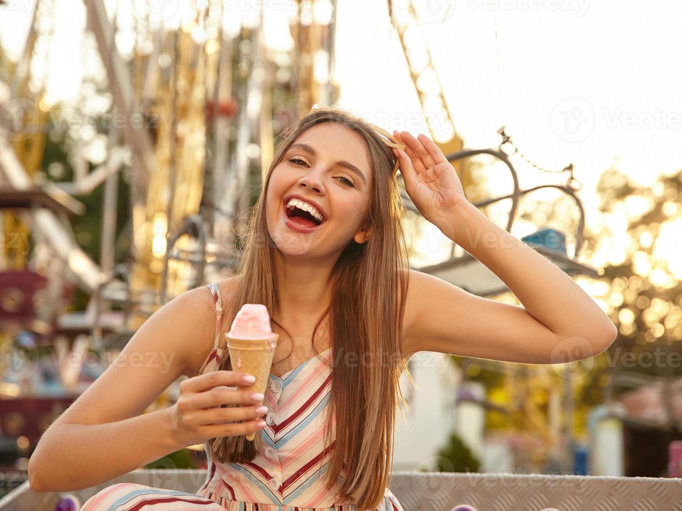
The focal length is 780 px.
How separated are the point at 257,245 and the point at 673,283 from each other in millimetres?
14244

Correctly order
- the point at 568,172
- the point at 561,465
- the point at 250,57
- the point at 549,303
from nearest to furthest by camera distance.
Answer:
the point at 549,303 → the point at 568,172 → the point at 250,57 → the point at 561,465

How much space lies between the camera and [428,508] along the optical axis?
2.98 metres

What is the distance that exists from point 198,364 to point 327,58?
299 cm

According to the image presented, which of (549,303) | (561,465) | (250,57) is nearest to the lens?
(549,303)

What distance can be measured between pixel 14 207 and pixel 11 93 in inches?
40.5

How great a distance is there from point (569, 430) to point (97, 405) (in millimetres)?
9642

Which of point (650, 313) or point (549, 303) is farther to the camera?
point (650, 313)

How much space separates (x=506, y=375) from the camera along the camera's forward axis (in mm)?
18286

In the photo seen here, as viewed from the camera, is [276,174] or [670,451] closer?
[276,174]

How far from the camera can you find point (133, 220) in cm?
567

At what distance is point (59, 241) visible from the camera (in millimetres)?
9021

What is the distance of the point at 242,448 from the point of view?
215cm

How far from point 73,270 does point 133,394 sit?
7523 mm

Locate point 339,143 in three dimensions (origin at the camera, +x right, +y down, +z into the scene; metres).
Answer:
(0.00, -0.33, 2.33)

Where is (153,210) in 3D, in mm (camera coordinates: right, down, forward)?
(-2156, -518, 8981)

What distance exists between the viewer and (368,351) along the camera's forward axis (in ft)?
7.57

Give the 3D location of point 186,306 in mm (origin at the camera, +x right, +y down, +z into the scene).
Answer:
(-442, 147, 2239)

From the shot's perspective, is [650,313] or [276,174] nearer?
[276,174]

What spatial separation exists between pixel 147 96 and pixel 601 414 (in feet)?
23.4

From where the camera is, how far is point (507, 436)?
2825 cm

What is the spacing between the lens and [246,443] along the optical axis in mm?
2165

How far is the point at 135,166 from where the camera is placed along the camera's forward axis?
7.44 m
